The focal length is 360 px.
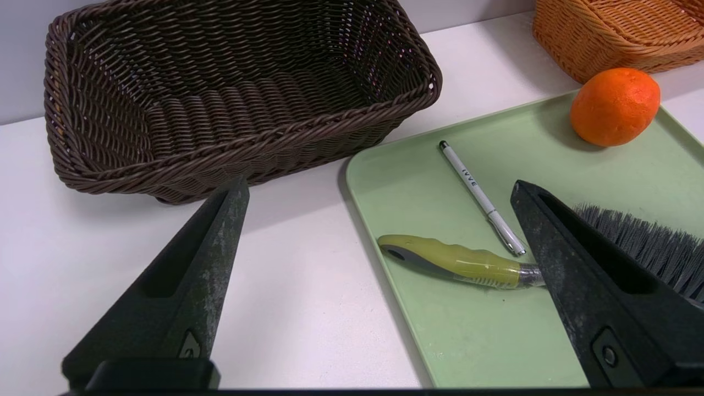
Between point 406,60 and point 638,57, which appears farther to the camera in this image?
point 638,57

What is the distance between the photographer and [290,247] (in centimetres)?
32.1

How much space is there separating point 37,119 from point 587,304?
512 millimetres

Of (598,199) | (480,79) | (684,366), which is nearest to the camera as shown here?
(684,366)

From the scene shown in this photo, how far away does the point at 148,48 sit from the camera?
13.51 inches

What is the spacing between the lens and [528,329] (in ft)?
0.952

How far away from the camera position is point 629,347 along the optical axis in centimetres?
7.0

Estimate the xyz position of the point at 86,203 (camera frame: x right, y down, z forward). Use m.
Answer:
(-0.254, 0.003, 0.335)

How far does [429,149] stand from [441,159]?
1.7cm

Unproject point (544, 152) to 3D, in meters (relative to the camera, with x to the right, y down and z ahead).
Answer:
(0.208, -0.052, 0.381)

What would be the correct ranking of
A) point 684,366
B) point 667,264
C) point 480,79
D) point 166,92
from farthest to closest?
point 480,79, point 166,92, point 667,264, point 684,366

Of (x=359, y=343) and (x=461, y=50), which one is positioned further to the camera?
(x=461, y=50)

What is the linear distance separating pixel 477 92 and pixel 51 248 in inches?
18.44

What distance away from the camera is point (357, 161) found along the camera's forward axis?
14.24 inches

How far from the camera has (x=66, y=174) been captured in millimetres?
234

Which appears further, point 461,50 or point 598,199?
point 461,50

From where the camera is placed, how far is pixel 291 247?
0.321m

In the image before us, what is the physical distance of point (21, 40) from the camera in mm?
319

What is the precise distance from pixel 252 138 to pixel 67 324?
214 mm

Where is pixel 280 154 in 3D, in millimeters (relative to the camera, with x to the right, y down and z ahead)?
(-60, -39, 297)

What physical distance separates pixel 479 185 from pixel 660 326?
0.989ft

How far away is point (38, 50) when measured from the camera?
0.331 m

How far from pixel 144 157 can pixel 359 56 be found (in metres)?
0.244
